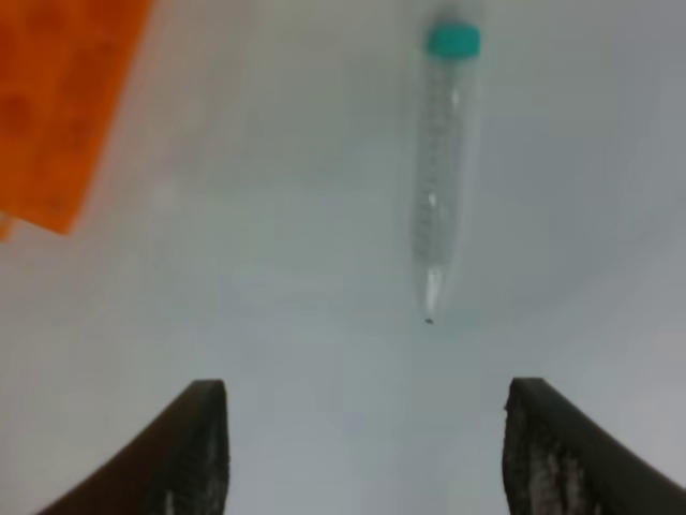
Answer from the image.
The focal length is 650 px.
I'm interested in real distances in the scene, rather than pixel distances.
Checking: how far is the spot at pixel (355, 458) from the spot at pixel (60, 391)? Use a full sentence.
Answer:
Measured in 3D, the distance from the spot at pixel (355, 458) to the spot at pixel (60, 391) is 0.139m.
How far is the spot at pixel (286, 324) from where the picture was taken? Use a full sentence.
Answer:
Relative to the camera, the spot at pixel (286, 324) sits at a depth of 0.289m.
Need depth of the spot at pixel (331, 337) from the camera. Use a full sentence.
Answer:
Measured from the camera, the spot at pixel (331, 337) is 0.288m away.
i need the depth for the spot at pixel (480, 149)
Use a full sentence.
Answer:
The camera sees the spot at pixel (480, 149) at a depth of 0.277m.
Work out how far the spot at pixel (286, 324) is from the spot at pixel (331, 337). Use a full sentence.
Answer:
Measured point to point, the spot at pixel (286, 324) and the spot at pixel (331, 337) are 0.021m apart.
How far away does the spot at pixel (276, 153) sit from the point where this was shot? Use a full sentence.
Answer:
The spot at pixel (276, 153) appears at a camera distance of 0.286m.
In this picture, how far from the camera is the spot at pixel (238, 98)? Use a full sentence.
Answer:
The spot at pixel (238, 98) lies at roughly 0.287m from the camera.
